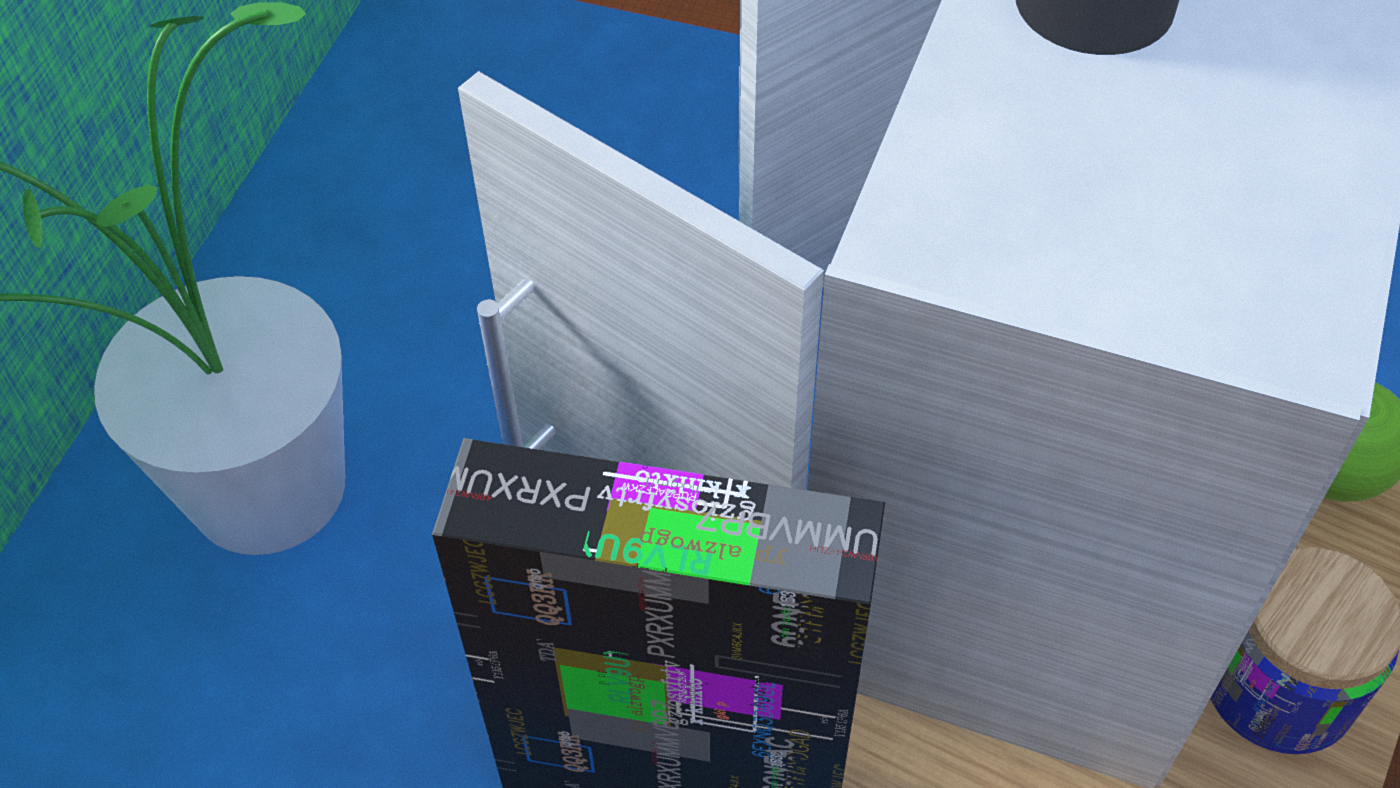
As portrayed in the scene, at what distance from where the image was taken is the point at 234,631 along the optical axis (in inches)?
39.37

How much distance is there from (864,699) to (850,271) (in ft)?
1.23

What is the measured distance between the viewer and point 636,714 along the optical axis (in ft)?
2.69

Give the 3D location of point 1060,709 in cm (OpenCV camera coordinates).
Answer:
(19.9, 17.4, 89.8)

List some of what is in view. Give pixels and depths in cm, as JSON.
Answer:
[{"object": "box", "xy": [656, 620], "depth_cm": 73.2}]

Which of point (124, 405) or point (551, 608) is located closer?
point (551, 608)

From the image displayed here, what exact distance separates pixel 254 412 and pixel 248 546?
4.71 inches

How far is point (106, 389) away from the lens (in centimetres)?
94.9

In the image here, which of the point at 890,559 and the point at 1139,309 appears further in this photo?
the point at 890,559

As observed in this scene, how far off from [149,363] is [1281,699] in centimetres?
67.5

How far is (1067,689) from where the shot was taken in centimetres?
87.8

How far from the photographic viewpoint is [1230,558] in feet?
2.40

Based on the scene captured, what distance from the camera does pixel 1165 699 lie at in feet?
2.79

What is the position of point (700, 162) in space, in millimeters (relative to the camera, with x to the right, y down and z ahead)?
(0, -175, 1228)

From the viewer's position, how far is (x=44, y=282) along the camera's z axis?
100.9 centimetres

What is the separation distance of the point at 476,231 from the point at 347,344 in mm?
132

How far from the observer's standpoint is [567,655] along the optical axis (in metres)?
0.78

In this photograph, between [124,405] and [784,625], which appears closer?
[784,625]
